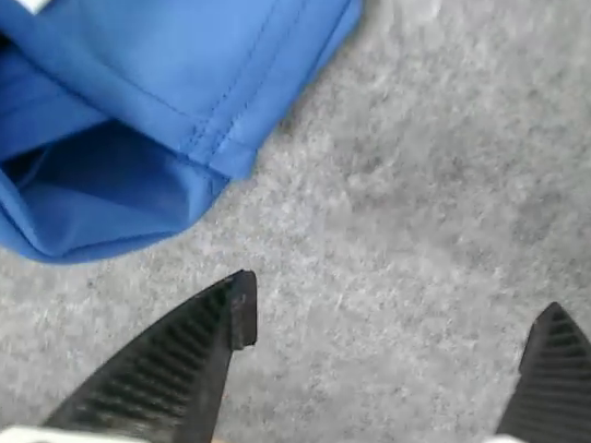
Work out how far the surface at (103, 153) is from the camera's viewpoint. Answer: 14.4cm.
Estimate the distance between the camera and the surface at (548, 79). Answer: Somewhere near 15.5cm.
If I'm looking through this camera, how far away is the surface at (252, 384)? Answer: 20.1cm.
